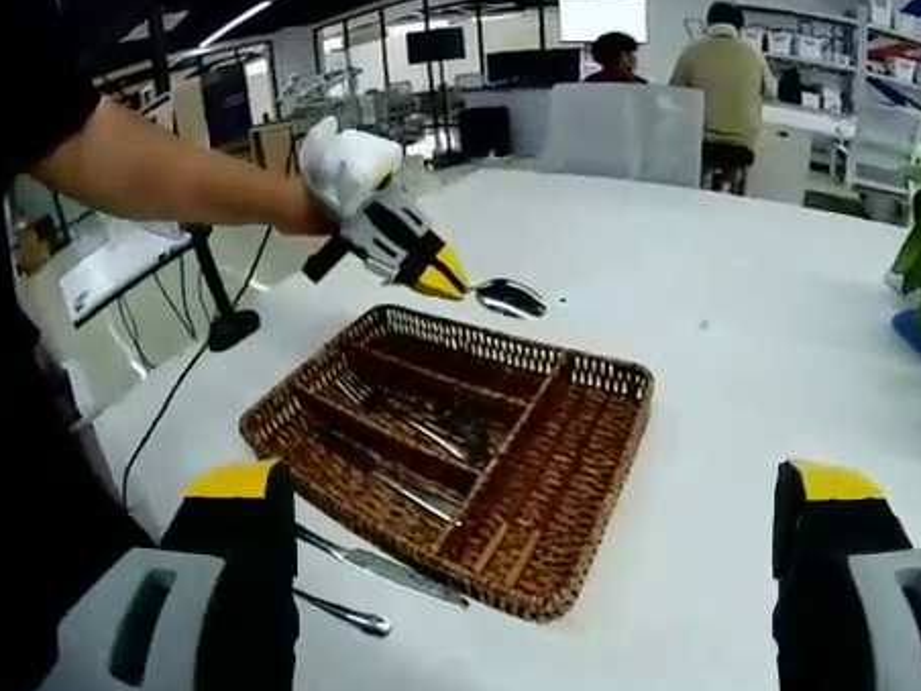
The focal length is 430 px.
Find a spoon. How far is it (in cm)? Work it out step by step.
Location: (500, 294)
Endpoints: (479, 285), (543, 311)
Apparent size = sqrt((543 - 479)^2 + (311 - 285)^2) = 69 px
Actual size: about 6.3 cm
Distance from the camera = focal length * actual size / apparent size = 430 * 6.3 / 69 = 39.3 cm
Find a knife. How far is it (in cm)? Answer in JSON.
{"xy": [365, 559], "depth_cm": 28.2}
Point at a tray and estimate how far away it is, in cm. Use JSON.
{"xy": [565, 412], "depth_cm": 41.9}
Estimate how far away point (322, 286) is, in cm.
69.4
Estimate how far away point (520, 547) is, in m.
0.292
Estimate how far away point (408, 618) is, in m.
0.239
